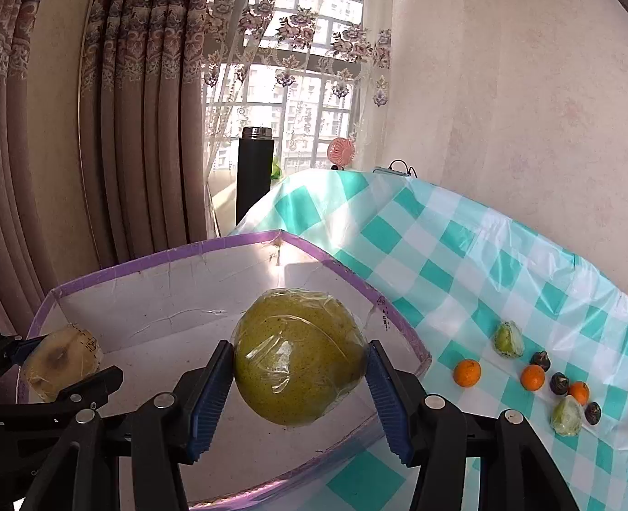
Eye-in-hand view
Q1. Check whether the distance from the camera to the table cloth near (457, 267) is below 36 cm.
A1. no

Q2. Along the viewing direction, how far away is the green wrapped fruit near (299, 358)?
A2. 9.6 cm

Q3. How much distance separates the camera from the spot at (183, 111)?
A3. 62.9 cm

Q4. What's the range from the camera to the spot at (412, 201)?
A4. 51.6 cm

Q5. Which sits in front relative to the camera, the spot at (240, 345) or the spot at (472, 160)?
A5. the spot at (240, 345)

